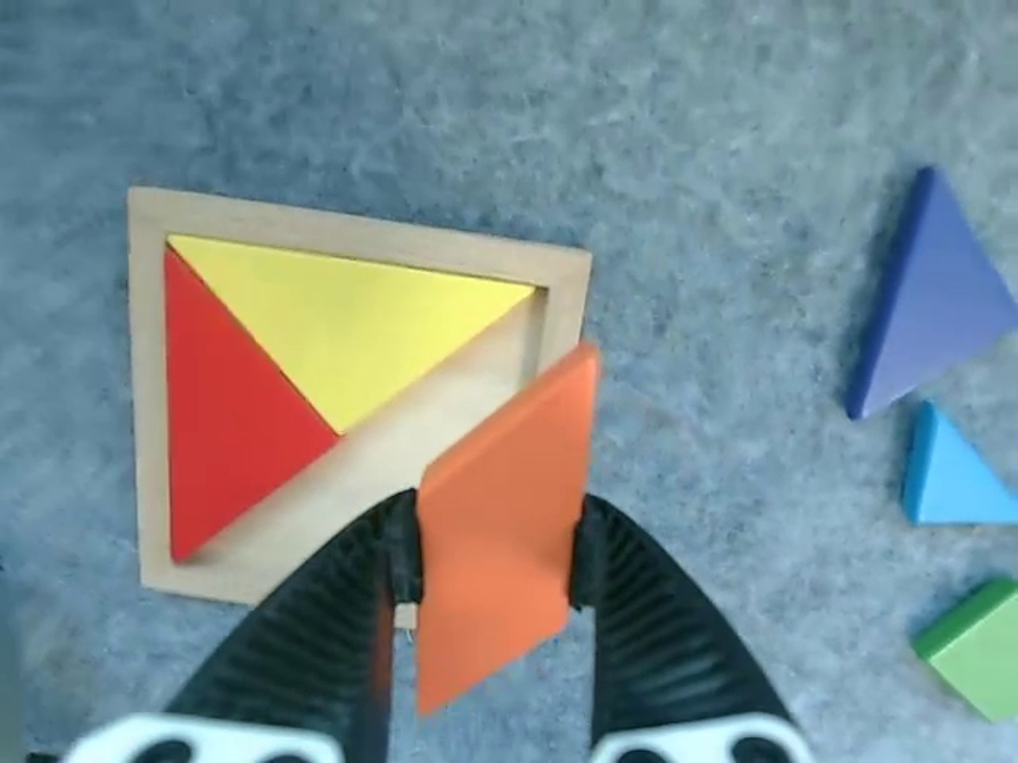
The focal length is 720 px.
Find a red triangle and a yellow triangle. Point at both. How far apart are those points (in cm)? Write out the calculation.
Red triangle: pixel (245, 429), depth ≈ 20.0 cm
Yellow triangle: pixel (355, 329), depth ≈ 19.1 cm
Offset across the image ≈ 4.3 cm
Depth offset = 20.0 - 19.1 = 0.9 cm
Distance = √(offset across the image² + depth offset²) = √(4.3² + 0.9²) = 4.4 cm
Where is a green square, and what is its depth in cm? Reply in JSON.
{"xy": [971, 644], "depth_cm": 21.2}
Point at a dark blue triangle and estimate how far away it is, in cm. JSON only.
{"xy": [945, 309], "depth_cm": 18.1}
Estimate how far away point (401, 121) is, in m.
0.184
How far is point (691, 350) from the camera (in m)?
0.197
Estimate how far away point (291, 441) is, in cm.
20.1
